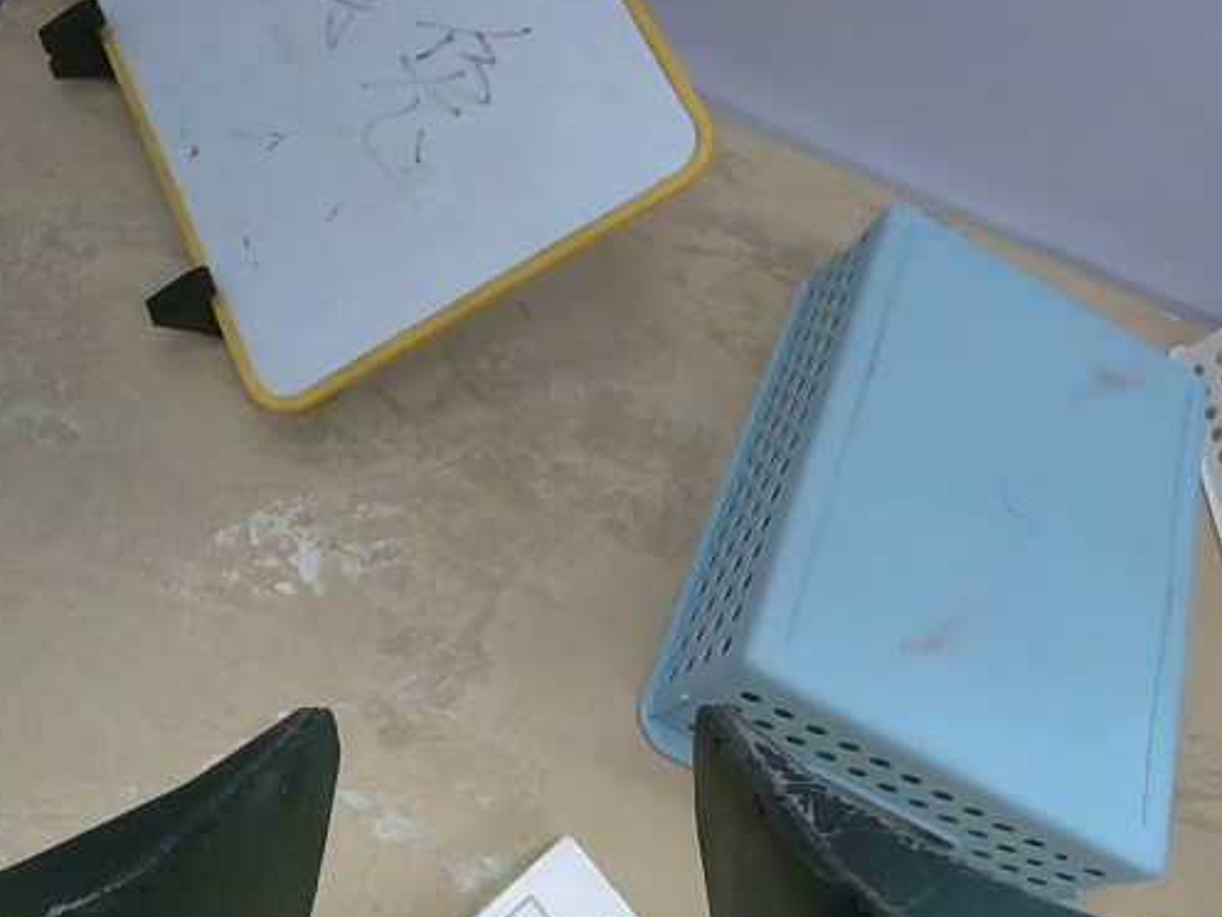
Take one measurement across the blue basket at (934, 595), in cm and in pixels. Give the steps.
Real size ≈ 21.2 cm
Opposite edges: (732, 461), (1185, 628)
Size in the image = sqrt((1185 - 732)^2 + (628 - 461)^2) = 483 px
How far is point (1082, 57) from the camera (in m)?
0.533
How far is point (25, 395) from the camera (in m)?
0.390
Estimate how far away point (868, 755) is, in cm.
36.7
